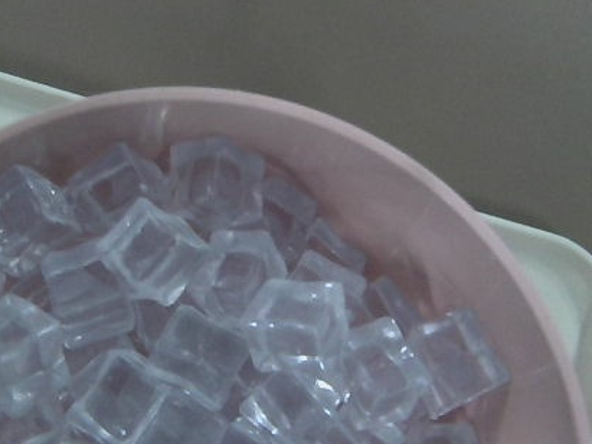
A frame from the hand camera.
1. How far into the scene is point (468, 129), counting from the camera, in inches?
10.5 inches
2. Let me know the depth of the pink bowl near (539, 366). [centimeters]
17.7 centimeters
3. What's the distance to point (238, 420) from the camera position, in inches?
7.7 inches
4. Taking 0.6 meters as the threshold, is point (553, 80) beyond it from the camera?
no
